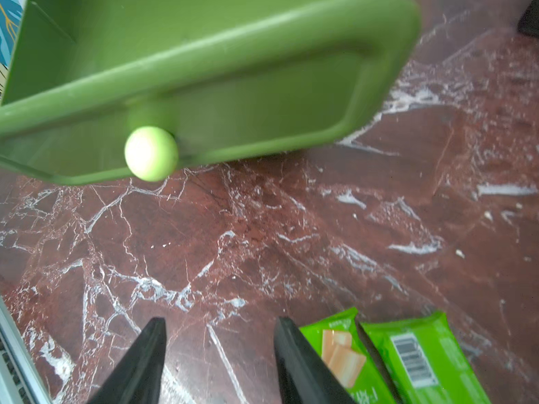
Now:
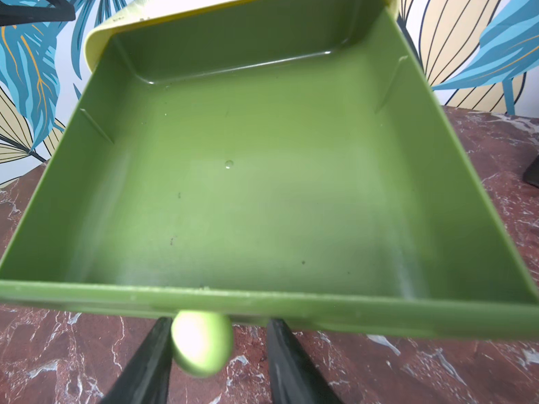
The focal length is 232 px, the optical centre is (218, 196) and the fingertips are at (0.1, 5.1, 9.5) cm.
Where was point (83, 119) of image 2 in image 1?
[37, 14]
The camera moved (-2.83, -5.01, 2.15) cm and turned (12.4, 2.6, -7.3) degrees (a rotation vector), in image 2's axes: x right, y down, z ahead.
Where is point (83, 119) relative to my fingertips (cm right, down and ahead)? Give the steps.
Match in image 1: (37, 14)
Lens distortion: small
With the camera's turn undone = (37, 14) rotated by (-12.4, -2.6, 7.3) degrees = (66, 61)
Parallax in y = 61 - 119 = -58 px
Pixels from centre = 61 - 196 = -135 px
Depth = (focal length · move down - pixels from centre · move ahead) / parallax = (232 · (-5.01) - (-135) · 2.15) / (-58) = (-1162.32 - (-290.25)) / (-58) = -872.07 / (-58) = 15.0 cm
Right of the camera ≈ -8.7 cm
Down from the camera ≈ -4.7 cm
From the fingertips = (right, down, depth) - fingertips = (-8.7, -4.7, 15.0) - (0.1, 5.1, 9.5) = (-8.8, -9.8, 5.5) cm
Is that point where the fingertips would close? no
